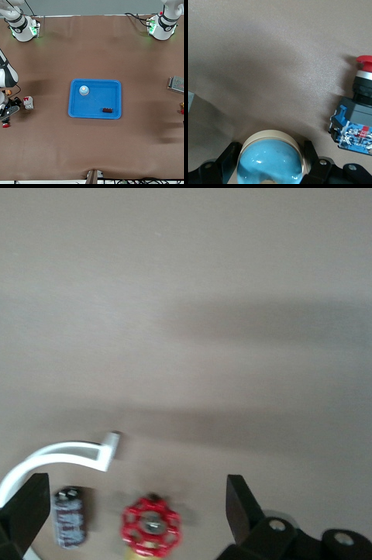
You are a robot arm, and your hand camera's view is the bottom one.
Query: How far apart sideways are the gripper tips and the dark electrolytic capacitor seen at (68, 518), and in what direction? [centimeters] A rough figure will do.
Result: left 7
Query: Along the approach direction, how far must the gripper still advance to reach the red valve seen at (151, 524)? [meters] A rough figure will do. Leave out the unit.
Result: 0.08
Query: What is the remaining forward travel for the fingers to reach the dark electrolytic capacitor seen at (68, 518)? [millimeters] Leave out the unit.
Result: 94
